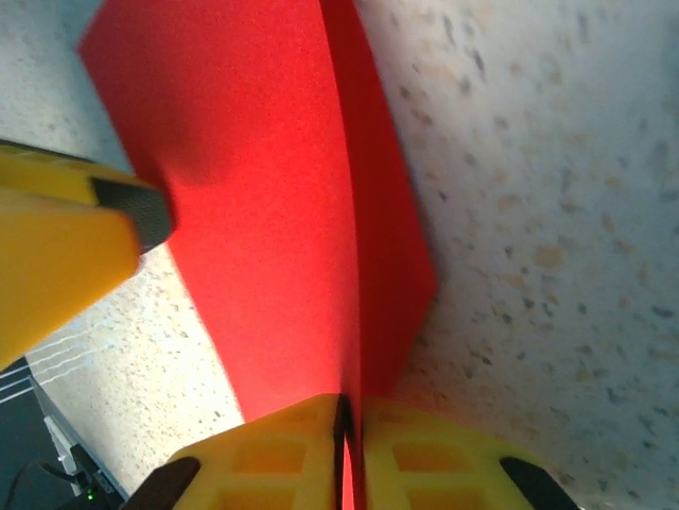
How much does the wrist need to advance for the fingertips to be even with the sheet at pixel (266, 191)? 3.1 cm
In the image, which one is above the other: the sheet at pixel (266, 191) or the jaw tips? the sheet at pixel (266, 191)
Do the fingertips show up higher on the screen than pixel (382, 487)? yes
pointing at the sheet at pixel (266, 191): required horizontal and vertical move 2.0 cm to the left, 4.2 cm up
